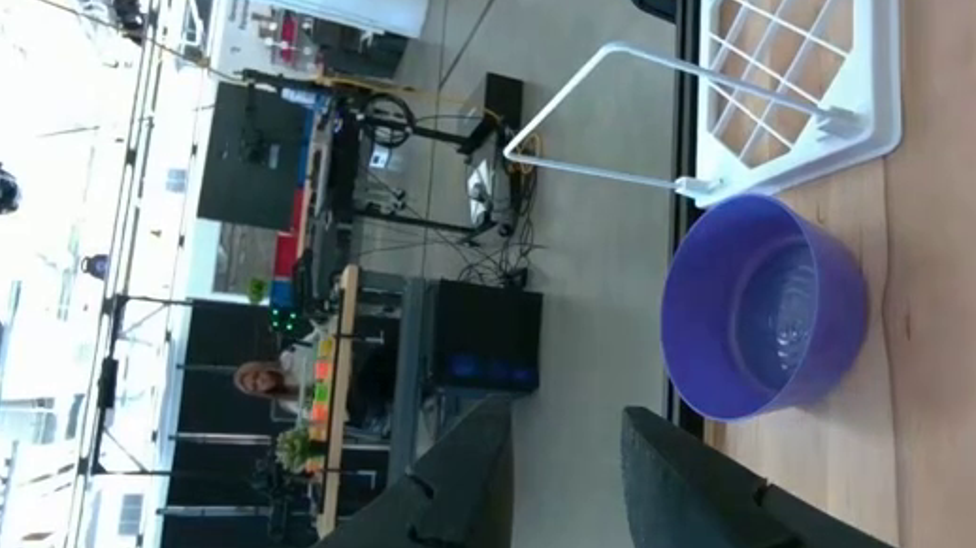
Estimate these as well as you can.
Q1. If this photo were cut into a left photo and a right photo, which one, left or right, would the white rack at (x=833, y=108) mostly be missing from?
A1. left

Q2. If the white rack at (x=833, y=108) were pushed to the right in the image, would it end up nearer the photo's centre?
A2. no

